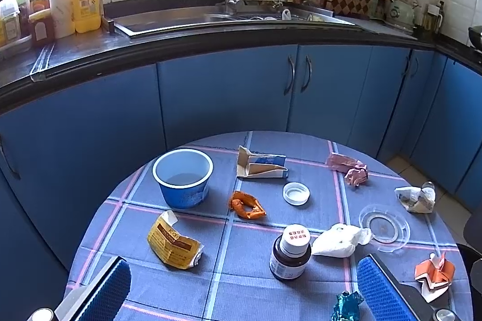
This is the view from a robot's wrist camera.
- Would pushing the yellow packet near (178,251) to the right, as seen from the camera, move it toward the white tissue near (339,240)?
- Yes
- To keep the white cap near (295,239) from colliding with the blue paper cup, which sideways direction in the image should it not be moved, right or left?
- Left
- Pick the item nearer the photo's left edge: the yellow packet near (178,251) or the white tissue?
- The yellow packet
- Which side of the blue paper cup needs a block so the white cap near (295,239) can't slide sideways into it, right or left, from the camera's view?
- Right
- Going from the top of the image toward the bottom, which do you get to later: the blue paper cup or the white tissue?
- The white tissue
- Comparing the white cap near (295,239) with the blue paper cup, is it an error to call the white cap near (295,239) the larger one?
- Yes
